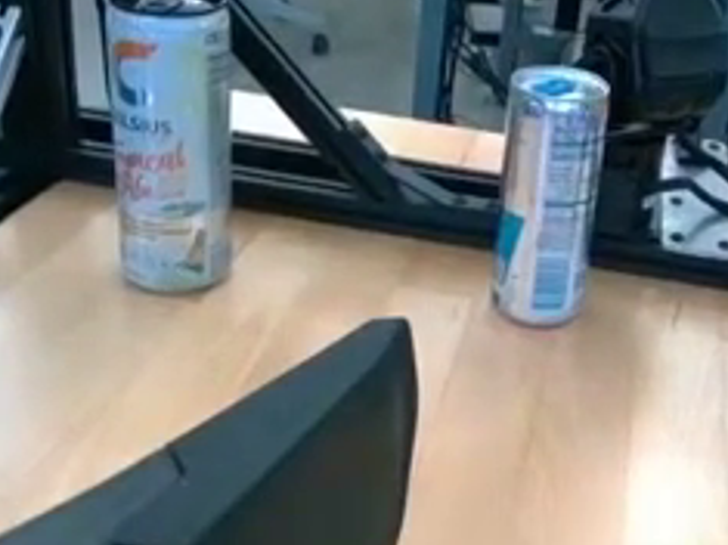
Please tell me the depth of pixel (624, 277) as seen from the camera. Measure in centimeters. Around 60.2 centimeters
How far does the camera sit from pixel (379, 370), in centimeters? Around 9.5 centimeters
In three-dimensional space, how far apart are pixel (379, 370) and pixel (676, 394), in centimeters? Around 44.1 centimeters
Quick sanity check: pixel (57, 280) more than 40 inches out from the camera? No
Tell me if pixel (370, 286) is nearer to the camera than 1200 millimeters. Yes
